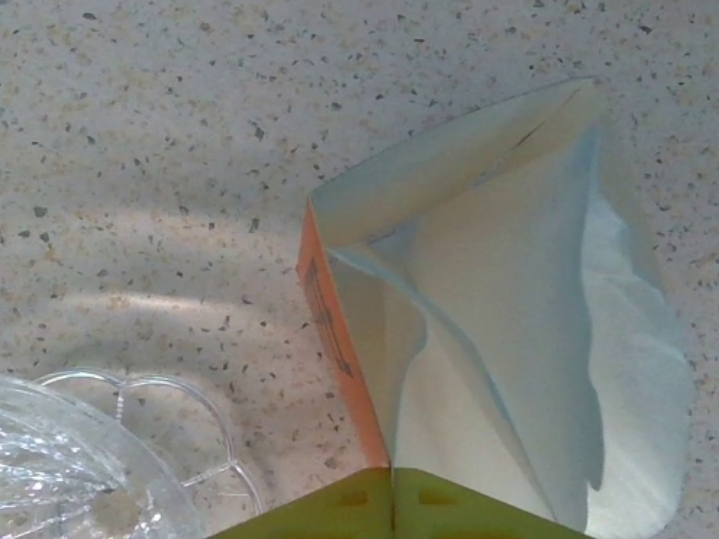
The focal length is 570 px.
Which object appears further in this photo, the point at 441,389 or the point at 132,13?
the point at 132,13

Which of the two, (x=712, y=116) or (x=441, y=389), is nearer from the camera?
(x=441, y=389)

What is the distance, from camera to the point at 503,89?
7.98 inches

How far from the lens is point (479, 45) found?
8.03 inches

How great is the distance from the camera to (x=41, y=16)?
0.661 feet

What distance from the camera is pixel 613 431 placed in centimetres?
18.7

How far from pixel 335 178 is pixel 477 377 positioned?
0.082 m

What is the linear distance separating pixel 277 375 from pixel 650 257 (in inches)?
5.39

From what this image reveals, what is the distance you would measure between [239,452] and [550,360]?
10.9cm

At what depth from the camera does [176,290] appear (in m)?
0.194

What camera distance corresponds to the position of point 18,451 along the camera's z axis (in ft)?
0.610

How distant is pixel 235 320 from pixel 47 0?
0.129 m

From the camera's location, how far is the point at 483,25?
0.671 ft

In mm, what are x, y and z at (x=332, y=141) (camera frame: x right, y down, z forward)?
(-9, -45, 200)

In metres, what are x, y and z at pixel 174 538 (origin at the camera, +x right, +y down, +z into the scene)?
(-0.061, 0.089, 0.186)

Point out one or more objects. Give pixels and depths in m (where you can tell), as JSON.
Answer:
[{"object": "orange-and-white coffee filter bag", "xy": [360, 352], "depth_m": 0.176}, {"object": "clear glass dripper", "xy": [21, 499]}]

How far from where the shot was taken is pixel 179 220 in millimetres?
196
